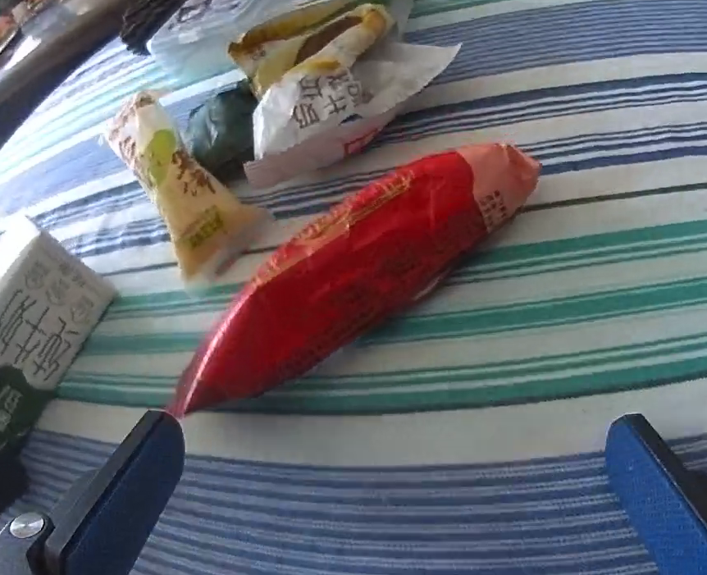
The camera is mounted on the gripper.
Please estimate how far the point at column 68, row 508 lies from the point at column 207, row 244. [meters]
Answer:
They're about 0.118 m apart.
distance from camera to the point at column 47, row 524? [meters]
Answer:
That's 0.068 m.
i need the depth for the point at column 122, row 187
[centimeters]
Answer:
The point at column 122, row 187 sits about 25.1 cm away.
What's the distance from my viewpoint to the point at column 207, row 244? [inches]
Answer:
Roughly 7.0 in.
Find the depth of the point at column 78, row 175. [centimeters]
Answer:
I'd say 28.4 cm.
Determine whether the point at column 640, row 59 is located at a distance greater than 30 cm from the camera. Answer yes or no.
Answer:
no
